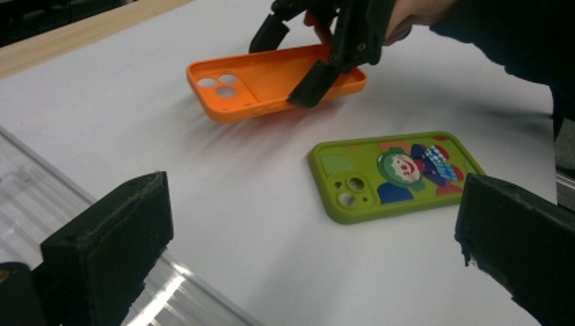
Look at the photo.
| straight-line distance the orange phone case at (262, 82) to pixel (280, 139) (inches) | 2 |
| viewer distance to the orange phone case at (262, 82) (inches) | 10 |
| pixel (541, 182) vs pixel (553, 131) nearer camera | pixel (541, 182) |
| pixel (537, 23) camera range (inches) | 10 |
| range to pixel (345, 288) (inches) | 8 |
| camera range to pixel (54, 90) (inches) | 11 |
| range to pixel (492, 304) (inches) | 8 |
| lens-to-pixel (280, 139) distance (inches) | 11 |
